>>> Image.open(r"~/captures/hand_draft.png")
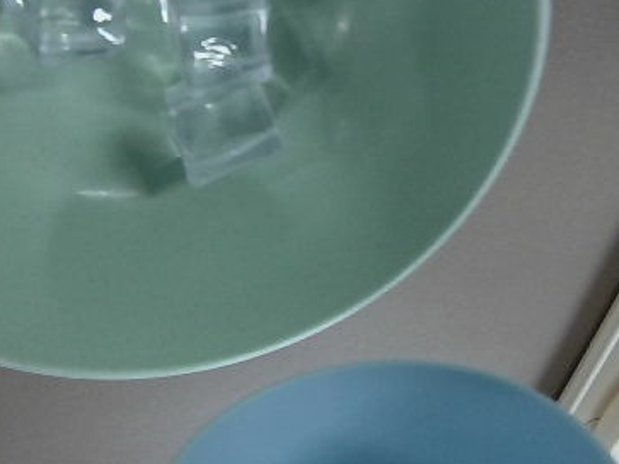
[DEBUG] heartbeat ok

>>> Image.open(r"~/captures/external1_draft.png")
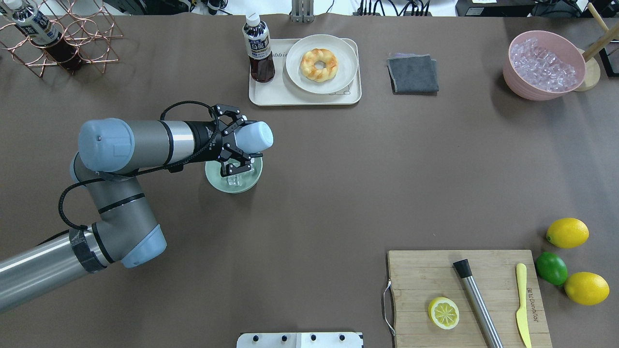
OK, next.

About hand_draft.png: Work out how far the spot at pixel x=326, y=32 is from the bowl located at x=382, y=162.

About 4.5 cm

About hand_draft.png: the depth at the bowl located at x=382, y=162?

About 22.4 cm

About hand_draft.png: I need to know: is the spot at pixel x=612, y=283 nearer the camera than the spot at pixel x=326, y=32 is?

No

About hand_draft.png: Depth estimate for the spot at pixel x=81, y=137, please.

About 19.3 cm

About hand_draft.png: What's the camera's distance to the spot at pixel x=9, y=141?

About 18.6 cm

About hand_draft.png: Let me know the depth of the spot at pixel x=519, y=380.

About 35.0 cm

